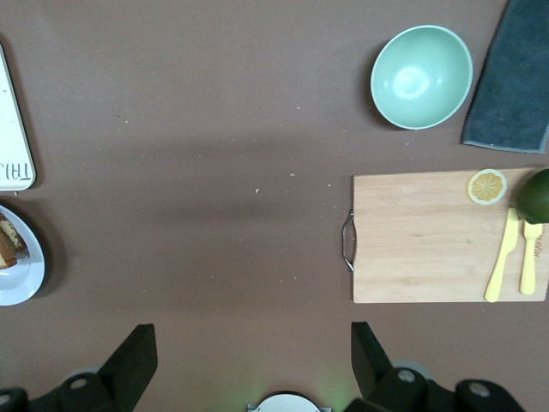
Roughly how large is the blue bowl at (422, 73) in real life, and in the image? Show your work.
Real size ≈ 13.3 cm
Edge pixels: (387, 43), (455, 111)
Size in pixels = √((455 - 387)² + (111 - 43)²) = 96 px
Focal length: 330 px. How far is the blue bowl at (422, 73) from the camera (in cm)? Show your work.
Depth = focal length · real size / size in pixels = 330 · 13.3 / 96 = 45.7 cm
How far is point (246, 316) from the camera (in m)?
0.65
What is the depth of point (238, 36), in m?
0.50
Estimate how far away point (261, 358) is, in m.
0.67
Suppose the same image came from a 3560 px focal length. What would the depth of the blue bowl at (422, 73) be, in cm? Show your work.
Depth = focal length · real size / size in pixels = 3560 · 13.3 / 96 = 493.2 cm
